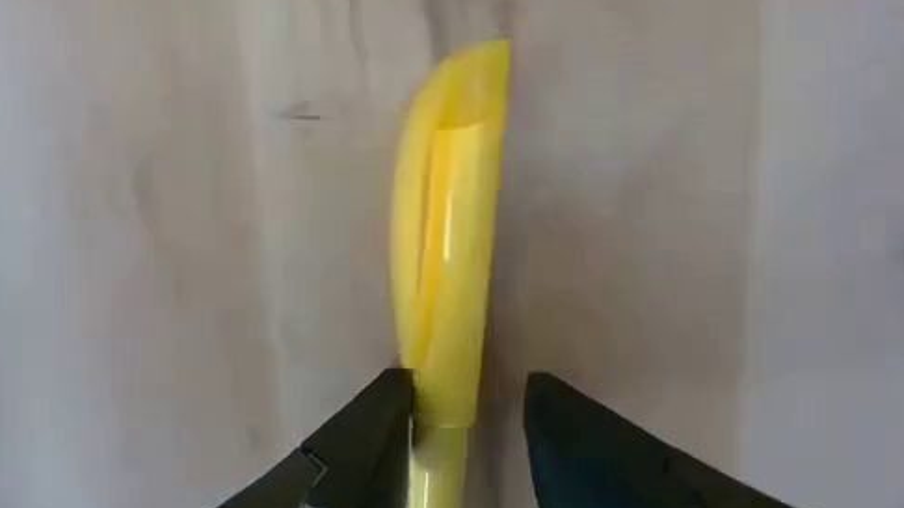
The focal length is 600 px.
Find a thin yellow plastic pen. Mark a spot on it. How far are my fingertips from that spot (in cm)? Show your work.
Where the fingertips would meet: at (470, 397), depth ≈ 11.0 cm
Thin yellow plastic pen: at (449, 155), depth ≈ 8.7 cm
Forward = object depth - fingertip depth = 8.7 - 11.0 = -2.3 cm
Right of the fingertips ≈ -0.5 cm
Down from the fingertips ≈ -3.9 cm
Distance = √(forward² + right² + down²) = √((-2.3)² + (-0.5)² + (-3.9)²) = 4.6 cm
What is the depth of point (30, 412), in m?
0.094
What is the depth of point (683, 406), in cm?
10.6
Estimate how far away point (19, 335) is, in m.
0.091
